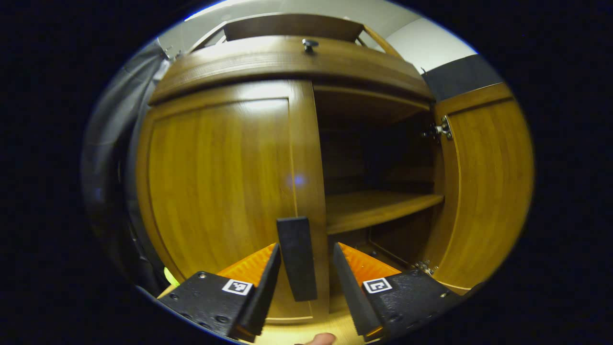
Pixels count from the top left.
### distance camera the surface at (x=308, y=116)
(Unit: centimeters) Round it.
16 centimeters.

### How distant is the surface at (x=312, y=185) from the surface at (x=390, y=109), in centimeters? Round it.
25 centimeters.

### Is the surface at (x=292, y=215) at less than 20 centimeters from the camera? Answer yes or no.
Yes.

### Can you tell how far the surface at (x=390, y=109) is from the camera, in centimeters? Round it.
25 centimeters.

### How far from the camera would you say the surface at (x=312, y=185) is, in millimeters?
160 millimeters.

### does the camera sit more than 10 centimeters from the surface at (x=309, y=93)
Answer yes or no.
Yes.

